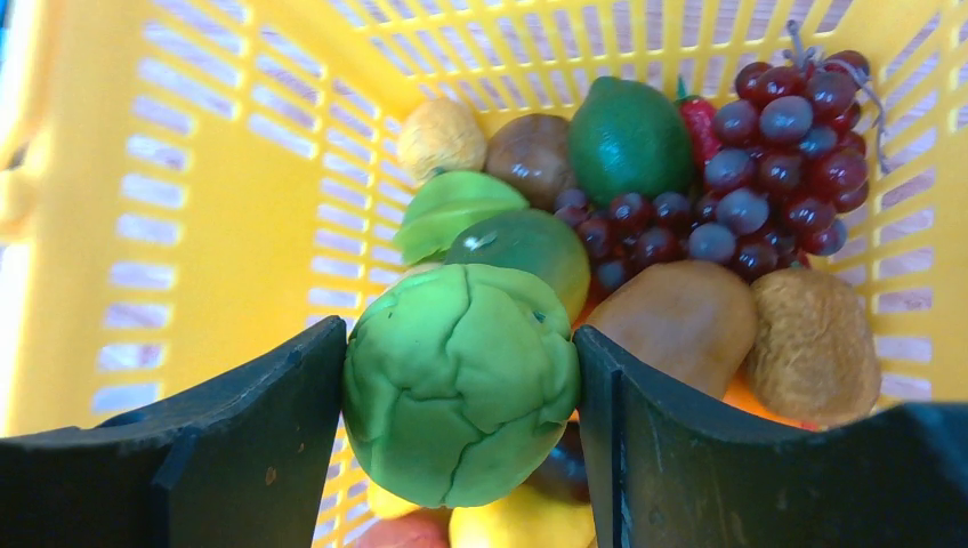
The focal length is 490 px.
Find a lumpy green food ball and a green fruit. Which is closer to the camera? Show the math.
Lumpy green food ball: pixel (461, 370), depth ~ 11.2 cm
Green fruit: pixel (630, 147), depth ~ 25.3 cm
Comparison: 11.2 < 25.3
Closer to the camera: lumpy green food ball
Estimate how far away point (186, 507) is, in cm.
6.9
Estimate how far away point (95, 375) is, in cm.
17.7
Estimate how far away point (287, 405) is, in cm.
10.3
